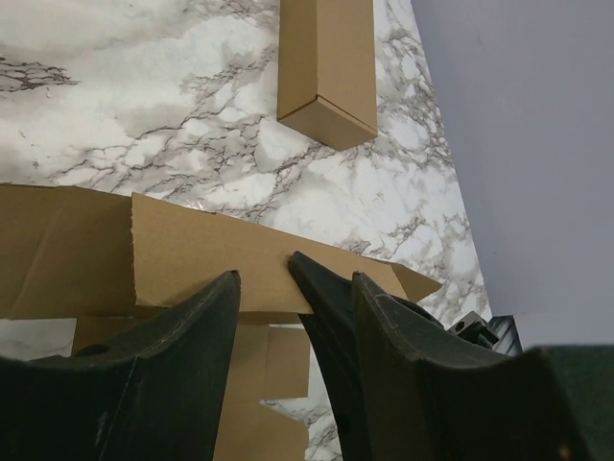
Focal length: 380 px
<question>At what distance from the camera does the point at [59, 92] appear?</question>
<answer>22.5 cm.</answer>
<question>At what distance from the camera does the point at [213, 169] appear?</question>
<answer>29.4 cm.</answer>
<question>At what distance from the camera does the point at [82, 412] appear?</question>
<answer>5.2 cm.</answer>
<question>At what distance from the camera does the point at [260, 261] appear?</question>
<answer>17.4 cm.</answer>
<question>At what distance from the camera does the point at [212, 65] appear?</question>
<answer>30.9 cm.</answer>
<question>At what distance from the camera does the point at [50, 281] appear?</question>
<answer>17.3 cm.</answer>
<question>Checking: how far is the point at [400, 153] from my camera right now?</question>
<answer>51.1 cm.</answer>
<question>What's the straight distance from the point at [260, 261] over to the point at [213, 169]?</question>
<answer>14.6 cm.</answer>
